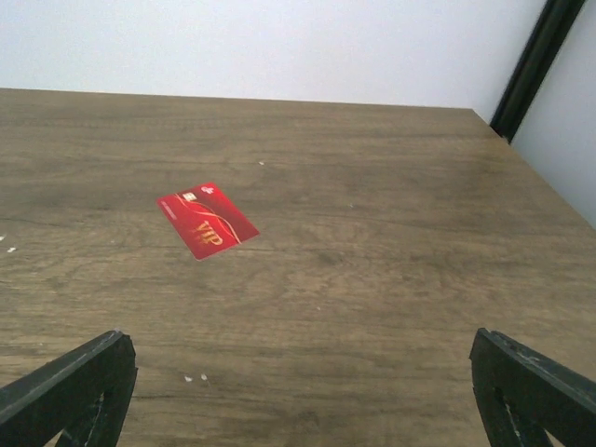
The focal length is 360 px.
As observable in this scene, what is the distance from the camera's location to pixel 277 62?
0.467 metres

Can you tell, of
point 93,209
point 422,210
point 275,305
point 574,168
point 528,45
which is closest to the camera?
point 275,305

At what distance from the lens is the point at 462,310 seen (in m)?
0.247

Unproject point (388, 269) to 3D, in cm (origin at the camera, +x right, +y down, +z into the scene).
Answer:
(6.9, 3.4, 27.1)

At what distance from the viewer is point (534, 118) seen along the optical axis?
490mm

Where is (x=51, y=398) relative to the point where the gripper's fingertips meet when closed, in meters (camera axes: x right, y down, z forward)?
(-0.046, -0.003, -0.030)

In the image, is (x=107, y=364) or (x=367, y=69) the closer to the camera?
(x=107, y=364)

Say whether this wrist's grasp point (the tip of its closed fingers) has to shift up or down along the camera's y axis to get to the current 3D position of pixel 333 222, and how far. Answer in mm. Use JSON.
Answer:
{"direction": "up", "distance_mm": 36}

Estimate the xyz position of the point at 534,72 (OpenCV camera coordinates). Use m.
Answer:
(0.313, -0.199, 0.472)

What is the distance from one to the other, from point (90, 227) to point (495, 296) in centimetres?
30.8

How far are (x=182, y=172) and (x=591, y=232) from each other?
38.1cm

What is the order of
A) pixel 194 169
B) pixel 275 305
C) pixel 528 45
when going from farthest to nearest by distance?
1. pixel 528 45
2. pixel 194 169
3. pixel 275 305

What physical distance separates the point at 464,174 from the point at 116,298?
0.345 meters

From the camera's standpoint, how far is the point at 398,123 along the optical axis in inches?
18.41

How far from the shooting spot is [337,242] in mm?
289

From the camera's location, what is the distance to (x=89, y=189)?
1.039 ft

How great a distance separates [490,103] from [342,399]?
0.498m

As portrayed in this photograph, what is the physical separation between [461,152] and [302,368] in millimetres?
331

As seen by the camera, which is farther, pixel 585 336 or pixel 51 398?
pixel 585 336

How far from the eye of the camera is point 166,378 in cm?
19.6

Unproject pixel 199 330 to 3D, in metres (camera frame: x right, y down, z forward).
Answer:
(-0.059, 0.065, 0.221)

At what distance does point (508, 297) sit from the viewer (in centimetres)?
25.9

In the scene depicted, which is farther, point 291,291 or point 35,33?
point 35,33

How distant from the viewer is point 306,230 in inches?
11.71

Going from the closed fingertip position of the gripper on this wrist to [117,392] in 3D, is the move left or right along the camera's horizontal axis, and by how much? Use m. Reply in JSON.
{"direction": "left", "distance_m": 0.045}

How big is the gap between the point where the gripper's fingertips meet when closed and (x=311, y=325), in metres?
0.137

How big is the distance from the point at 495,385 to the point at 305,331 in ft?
0.497
